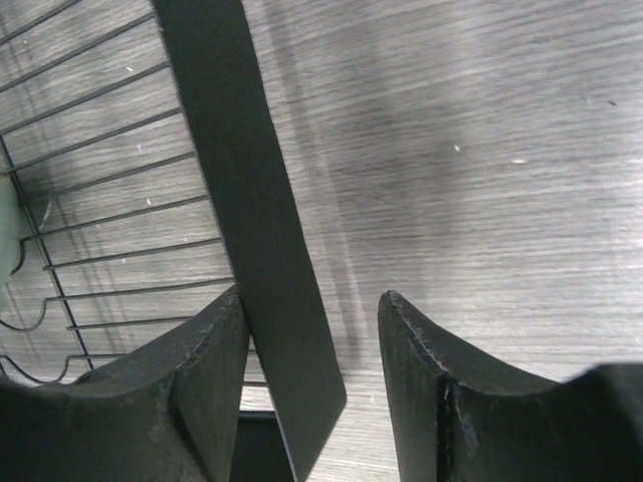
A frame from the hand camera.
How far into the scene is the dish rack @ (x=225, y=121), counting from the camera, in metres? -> 0.14 m
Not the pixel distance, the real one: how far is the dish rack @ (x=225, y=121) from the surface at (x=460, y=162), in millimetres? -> 84 mm
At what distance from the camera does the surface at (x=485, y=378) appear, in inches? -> 3 in
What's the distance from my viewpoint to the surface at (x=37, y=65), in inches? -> 9 in
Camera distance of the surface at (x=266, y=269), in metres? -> 0.15 m
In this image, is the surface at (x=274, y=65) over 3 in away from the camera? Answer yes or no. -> yes
